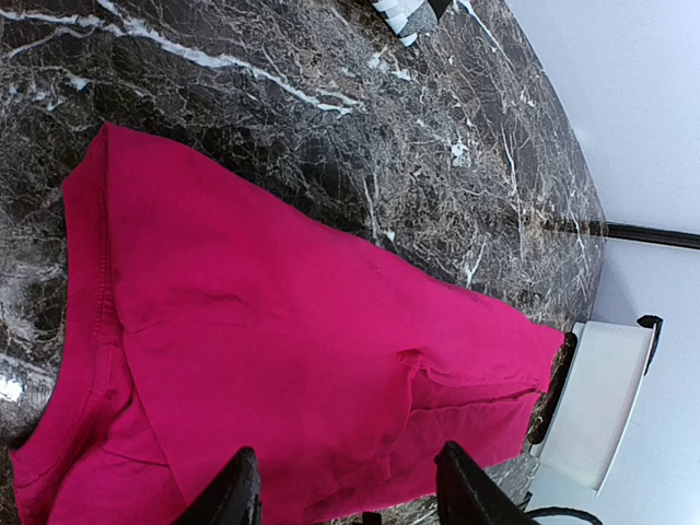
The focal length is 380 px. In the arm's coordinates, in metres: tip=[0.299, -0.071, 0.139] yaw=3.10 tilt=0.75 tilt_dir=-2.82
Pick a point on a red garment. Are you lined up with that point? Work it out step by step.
Red garment: pixel (232, 323)
Spot straight below the gripper: (200, 344)
Offset right in the image ≈ 0.019 m
Offset up in the image ≈ 0.007 m
Image right, in the arm's axes = (cos(yaw), sin(yaw)) = (cos(3.10), sin(3.10)) = (-0.999, 0.042)
Image up, in the arm's axes = (-sin(yaw), cos(yaw)) = (-0.042, -0.999)
Move = offset right × image right + offset up × image up = 0.019 × (-0.999, 0.042) + 0.007 × (-0.042, -0.999) = (-0.019, -0.006) m
Goal = tip + move = (0.299, -0.071) + (-0.019, -0.006) = (0.280, -0.077) m
Length of the move = √((-0.019)² + (-0.006)²) = 0.01992 m
Lined up (within 0.02 m)? 0.01992 < 0.02, so yes
